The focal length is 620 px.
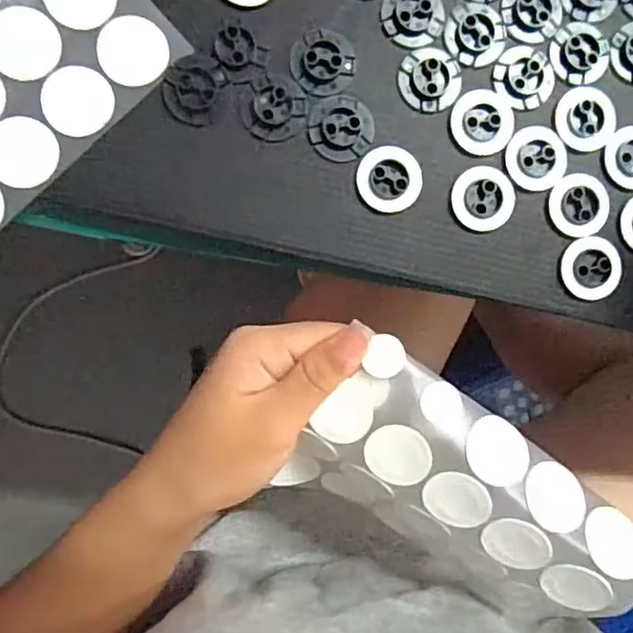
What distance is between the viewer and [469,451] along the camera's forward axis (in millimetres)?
251

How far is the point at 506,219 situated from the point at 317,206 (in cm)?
8.6

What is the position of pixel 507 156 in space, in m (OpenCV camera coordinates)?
(0.086, -0.072, 0.271)

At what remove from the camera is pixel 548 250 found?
10.82 inches

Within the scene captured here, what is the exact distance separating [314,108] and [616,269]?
0.153m

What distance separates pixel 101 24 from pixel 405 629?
288 millimetres

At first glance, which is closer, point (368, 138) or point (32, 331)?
point (368, 138)

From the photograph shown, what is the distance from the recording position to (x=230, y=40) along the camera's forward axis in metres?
0.258

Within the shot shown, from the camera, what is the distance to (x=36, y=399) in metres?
1.039

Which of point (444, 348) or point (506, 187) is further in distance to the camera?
point (444, 348)

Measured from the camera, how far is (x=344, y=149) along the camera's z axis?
26.5 cm

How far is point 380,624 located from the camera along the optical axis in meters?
0.272

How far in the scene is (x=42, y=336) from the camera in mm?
1039

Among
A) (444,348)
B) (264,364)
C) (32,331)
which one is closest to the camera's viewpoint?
(264,364)

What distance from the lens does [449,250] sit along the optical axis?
0.271 m

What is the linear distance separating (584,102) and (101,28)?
0.690 ft

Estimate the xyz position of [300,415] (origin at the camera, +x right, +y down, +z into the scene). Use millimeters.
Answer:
(-6, 40, 249)

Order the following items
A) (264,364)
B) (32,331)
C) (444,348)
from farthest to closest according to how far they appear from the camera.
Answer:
(32,331), (444,348), (264,364)

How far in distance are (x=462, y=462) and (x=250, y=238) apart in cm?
12.9

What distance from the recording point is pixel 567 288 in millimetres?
274

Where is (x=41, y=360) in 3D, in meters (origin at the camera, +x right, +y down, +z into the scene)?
(-0.453, 0.072, 1.043)

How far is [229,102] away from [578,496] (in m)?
0.221

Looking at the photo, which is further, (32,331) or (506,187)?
(32,331)
